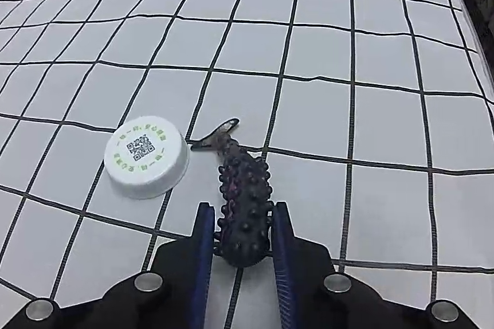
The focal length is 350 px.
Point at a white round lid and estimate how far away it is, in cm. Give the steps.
Pixel: (146, 158)
Edges: (110, 181), (181, 133)
Apparent size = √((181 - 110)² + (181 - 133)²) = 86 px
True size ≈ 3.8 cm
Distance = focal length · true size / apparent size = 350 · 3.8 / 86 = 15.5 cm
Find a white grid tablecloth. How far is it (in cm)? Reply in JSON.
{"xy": [297, 19], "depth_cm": 21.5}
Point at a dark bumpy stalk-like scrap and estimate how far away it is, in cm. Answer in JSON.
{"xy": [242, 203], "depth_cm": 12.8}
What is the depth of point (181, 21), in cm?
22.6
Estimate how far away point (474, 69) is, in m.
0.18
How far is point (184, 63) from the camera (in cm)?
20.1
